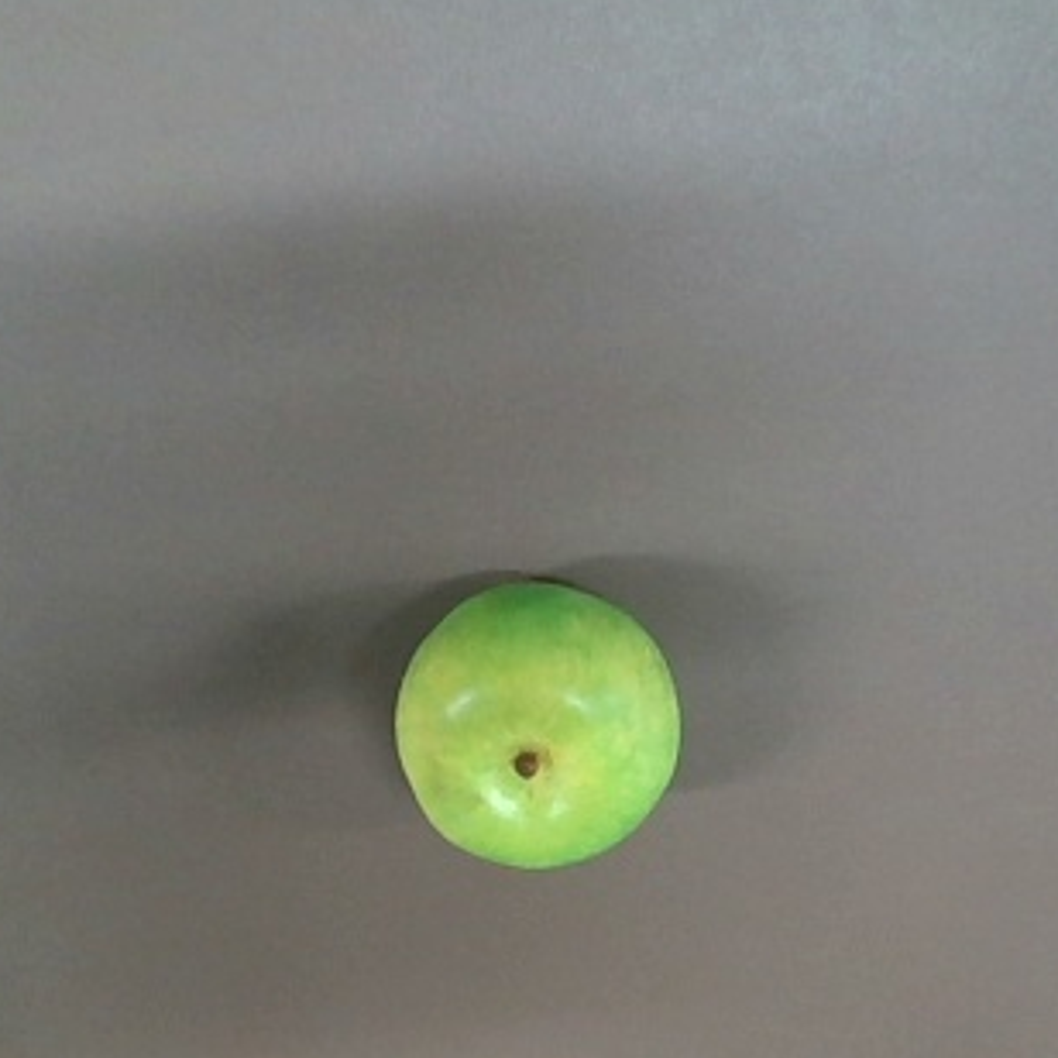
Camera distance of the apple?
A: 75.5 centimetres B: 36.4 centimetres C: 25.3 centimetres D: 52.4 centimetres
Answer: B
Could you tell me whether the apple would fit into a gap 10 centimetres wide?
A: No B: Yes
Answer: B
